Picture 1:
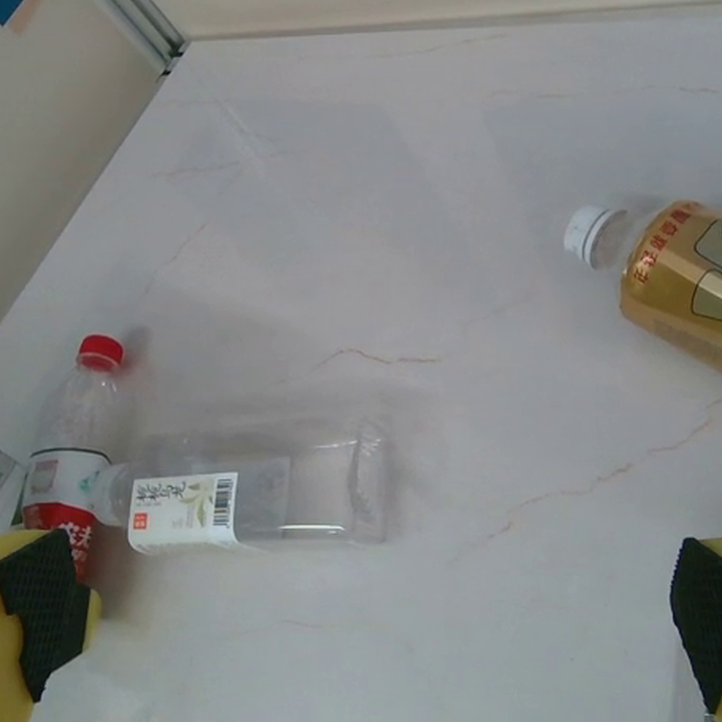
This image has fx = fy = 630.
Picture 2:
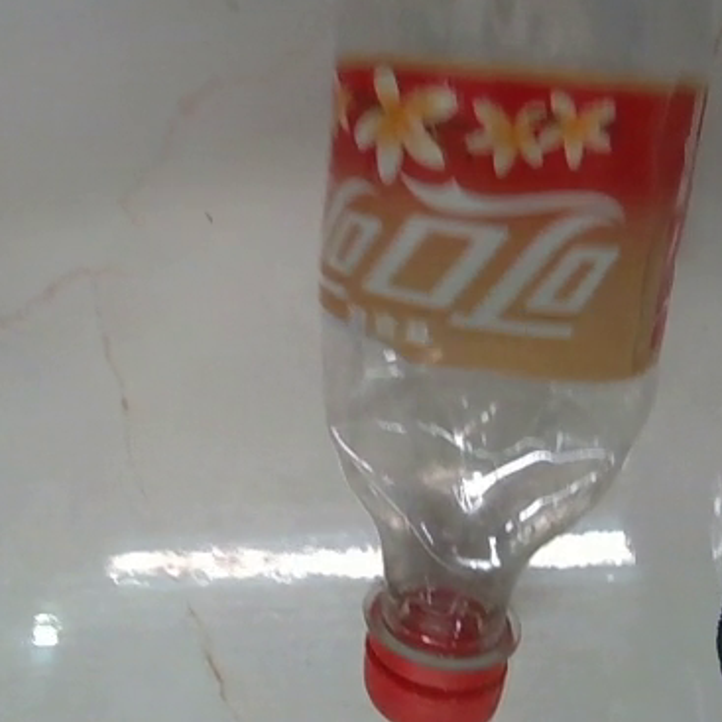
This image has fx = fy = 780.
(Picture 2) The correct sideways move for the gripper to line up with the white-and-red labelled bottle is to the right.
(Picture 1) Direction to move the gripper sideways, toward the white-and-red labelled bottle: left.
